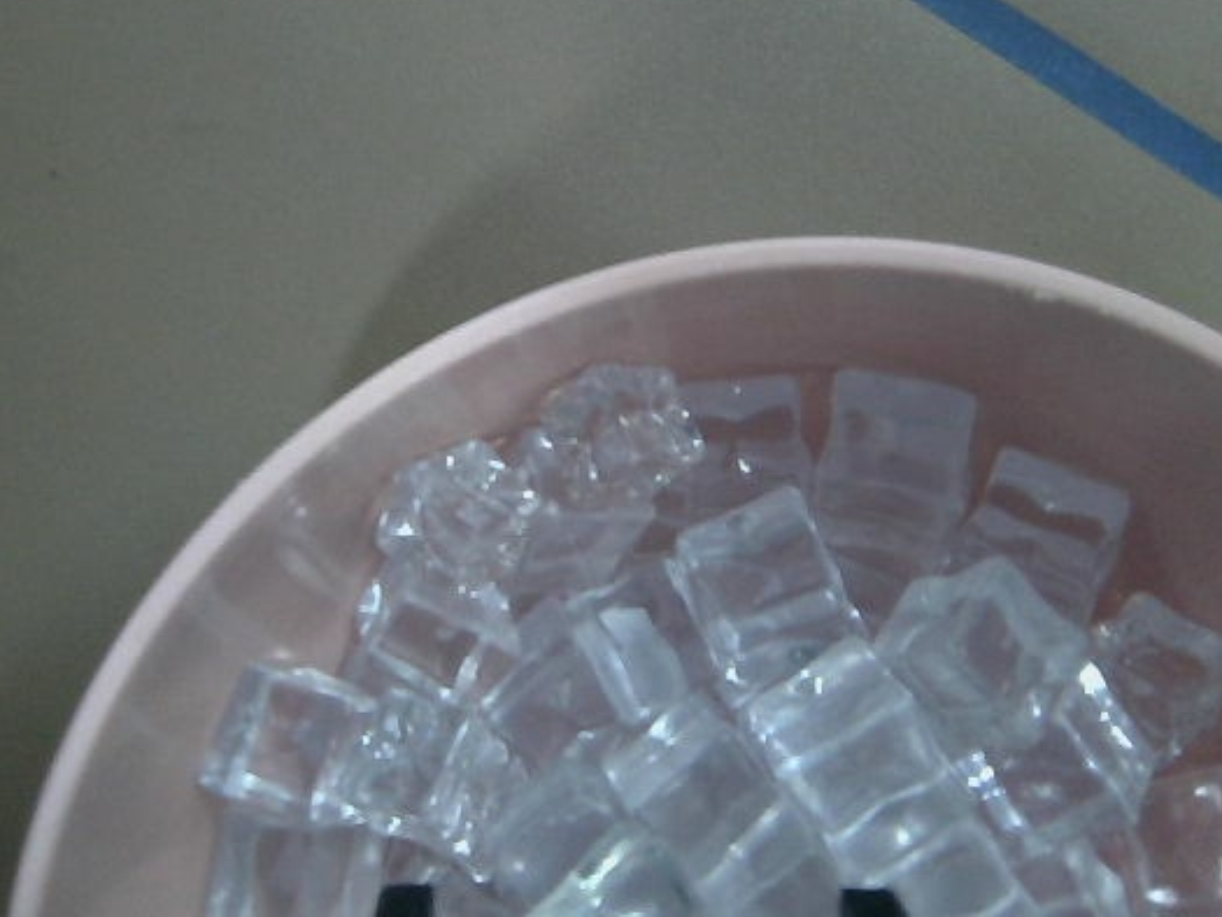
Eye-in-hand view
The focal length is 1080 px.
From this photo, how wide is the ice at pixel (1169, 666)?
0.9 in
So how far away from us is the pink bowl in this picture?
5.9 in
